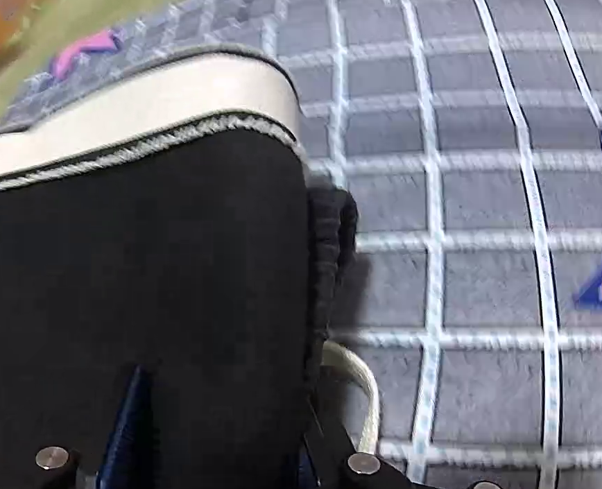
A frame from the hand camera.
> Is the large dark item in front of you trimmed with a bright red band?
No, its band is off-white.
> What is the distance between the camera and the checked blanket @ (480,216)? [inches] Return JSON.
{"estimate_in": 6.2}
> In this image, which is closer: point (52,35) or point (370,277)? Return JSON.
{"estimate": "point (370,277)"}
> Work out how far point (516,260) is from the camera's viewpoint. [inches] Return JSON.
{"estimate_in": 5.6}
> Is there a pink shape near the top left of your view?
Yes, there is.
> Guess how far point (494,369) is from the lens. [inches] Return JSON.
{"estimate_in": 4.9}
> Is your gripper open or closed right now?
It looks open.
